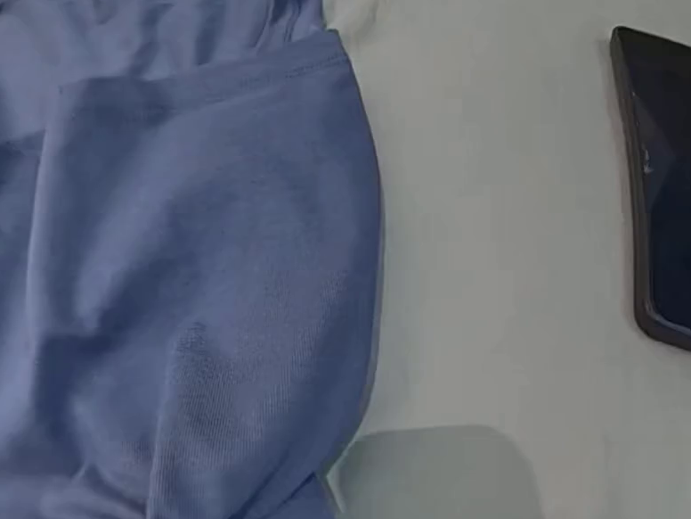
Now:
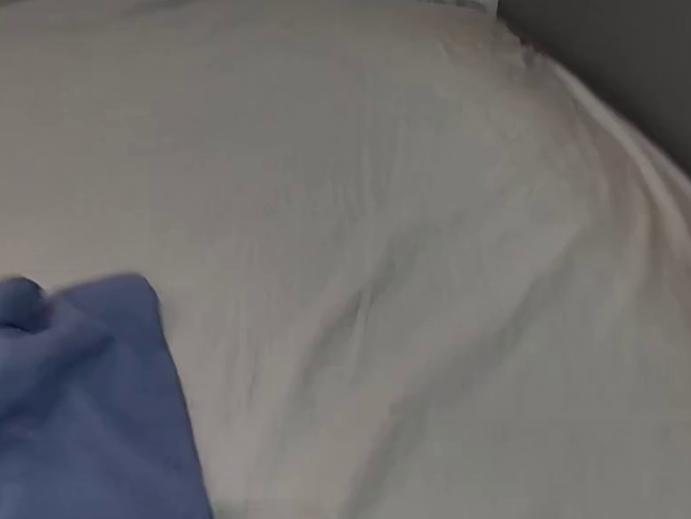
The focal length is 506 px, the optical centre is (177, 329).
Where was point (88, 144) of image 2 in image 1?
out of view
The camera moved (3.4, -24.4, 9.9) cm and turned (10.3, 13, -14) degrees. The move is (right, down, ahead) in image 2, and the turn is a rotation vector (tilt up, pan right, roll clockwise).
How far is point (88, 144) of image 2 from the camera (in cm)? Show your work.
Same point in image 1: out of view, so can't triangulate
Estimated depth ≈ 40.9 cm
